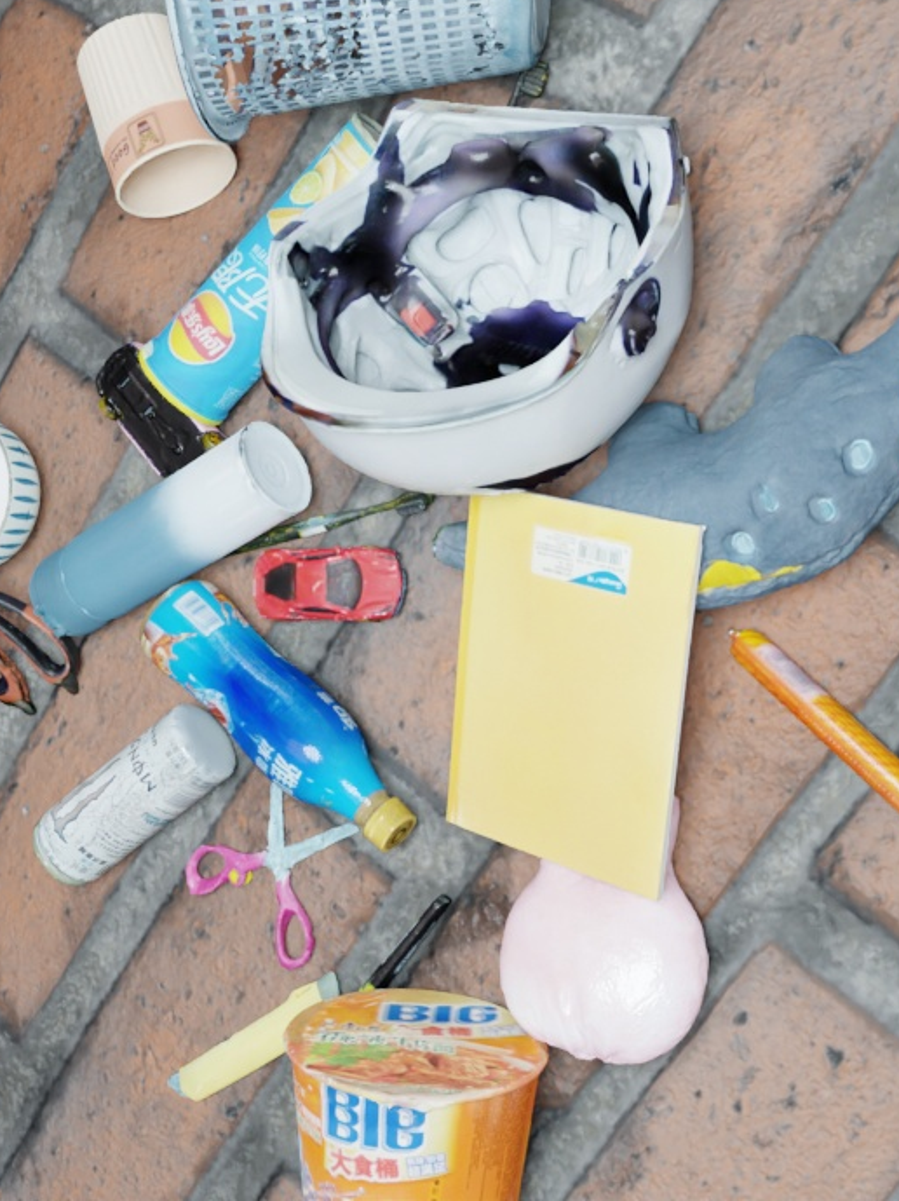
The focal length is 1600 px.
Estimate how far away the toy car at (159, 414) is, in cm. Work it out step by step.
Edges: (104, 361), (197, 457)
Actual size parallel to the image plane ≈ 9.1 cm
Size in pixels = √((197 - 104)² + (457 - 361)²) = 134 px
Depth = focal length × actual size / size in pixels = 1600 × 9.1 / 134 = 108.7 cm
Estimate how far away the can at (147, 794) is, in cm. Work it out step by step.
Edges: (42, 866), (223, 727)
Actual size parallel to the image plane ≈ 15.2 cm
Size in pixels = √((223 - 42)² + (866 - 727)²) = 228 px
Depth = focal length × actual size / size in pixels = 1600 × 15.2 / 228 = 106.7 cm
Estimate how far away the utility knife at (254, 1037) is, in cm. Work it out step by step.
Edges: (179, 1096), (339, 986)
Actual size parallel to the image plane ≈ 12.6 cm
Size in pixels = √((339 - 179)² + (1096 - 986)²) = 194 px
Depth = focal length × actual size / size in pixels = 1600 × 12.6 / 194 = 103.9 cm
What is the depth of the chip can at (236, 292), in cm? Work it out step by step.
Edges: (379, 128), (151, 381)
Actual size parallel to the image plane ≈ 21.7 cm
Size in pixels = √((379 - 151)² + (381 - 128)²) = 341 px
Depth = focal length × actual size / size in pixels = 1600 × 21.7 / 341 = 101.8 cm
